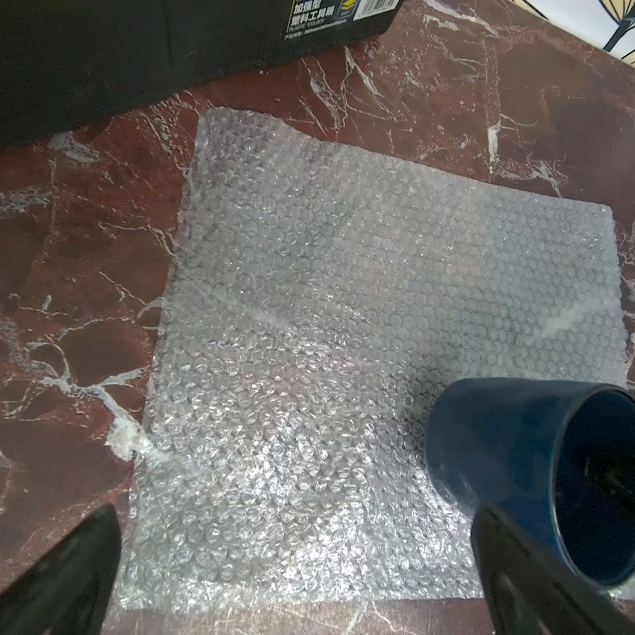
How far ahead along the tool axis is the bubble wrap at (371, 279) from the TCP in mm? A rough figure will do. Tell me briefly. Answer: Looks like 196 mm.
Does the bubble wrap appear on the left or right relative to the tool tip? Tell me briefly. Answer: Should be right.
